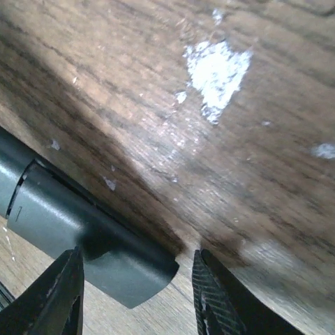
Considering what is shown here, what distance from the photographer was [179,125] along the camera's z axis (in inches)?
3.25

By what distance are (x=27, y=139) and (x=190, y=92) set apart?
91 millimetres

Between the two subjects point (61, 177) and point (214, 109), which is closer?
point (214, 109)

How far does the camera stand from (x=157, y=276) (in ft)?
0.311

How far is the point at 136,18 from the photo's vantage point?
7.6 centimetres

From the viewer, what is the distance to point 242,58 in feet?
0.220

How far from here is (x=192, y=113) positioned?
79mm

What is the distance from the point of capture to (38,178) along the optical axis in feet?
0.299

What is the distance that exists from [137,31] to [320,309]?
3.81 inches

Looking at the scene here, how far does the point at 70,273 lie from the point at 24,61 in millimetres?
87

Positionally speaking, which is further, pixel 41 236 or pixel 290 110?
pixel 41 236

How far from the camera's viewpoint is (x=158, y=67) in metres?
0.079

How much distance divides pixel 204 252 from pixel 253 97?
4.8 centimetres

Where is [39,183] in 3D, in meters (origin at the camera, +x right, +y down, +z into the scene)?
(-0.044, 0.005, 0.091)

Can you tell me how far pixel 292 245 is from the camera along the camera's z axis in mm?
79

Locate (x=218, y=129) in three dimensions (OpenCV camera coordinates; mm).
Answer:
(14, -11, 77)
